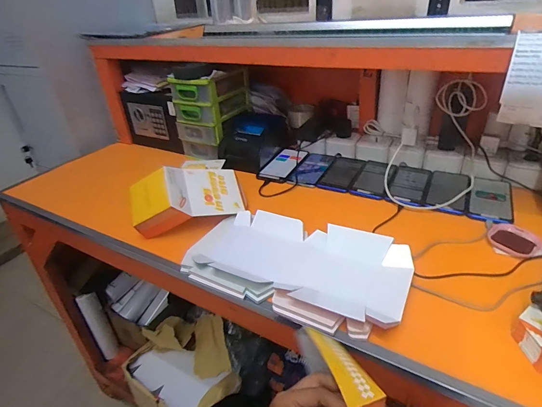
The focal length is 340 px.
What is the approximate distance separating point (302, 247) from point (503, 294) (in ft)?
0.975

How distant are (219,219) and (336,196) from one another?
0.260m

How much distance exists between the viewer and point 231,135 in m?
0.907

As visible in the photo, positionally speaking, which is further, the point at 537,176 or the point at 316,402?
the point at 537,176

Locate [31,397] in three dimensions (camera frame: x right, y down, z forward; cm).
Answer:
(-95.5, 77.1, 134.4)

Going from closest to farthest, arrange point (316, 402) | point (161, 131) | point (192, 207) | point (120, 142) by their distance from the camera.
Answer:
point (316, 402)
point (192, 207)
point (161, 131)
point (120, 142)

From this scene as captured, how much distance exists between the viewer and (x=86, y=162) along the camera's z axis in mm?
1054

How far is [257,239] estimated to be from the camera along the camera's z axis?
609mm

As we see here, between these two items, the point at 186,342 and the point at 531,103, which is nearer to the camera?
the point at 531,103

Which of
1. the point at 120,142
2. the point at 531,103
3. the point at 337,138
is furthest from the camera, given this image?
the point at 120,142

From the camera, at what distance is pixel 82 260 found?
1.087 meters

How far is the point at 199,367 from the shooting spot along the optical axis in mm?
1022

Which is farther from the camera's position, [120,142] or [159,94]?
[120,142]

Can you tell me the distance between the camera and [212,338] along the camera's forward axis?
1.026m

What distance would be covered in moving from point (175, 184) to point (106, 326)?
877 mm

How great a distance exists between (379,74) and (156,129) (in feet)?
2.122

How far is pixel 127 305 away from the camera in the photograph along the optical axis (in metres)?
1.221

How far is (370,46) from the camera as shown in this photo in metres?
0.623

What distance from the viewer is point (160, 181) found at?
62.7cm

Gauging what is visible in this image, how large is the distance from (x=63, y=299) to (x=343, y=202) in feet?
3.166

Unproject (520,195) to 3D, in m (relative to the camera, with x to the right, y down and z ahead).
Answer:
(0.512, -0.017, 0.693)

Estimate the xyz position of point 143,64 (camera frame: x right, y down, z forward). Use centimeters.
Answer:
(-38.9, -42.3, 103.1)

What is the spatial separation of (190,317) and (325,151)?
26.66 inches
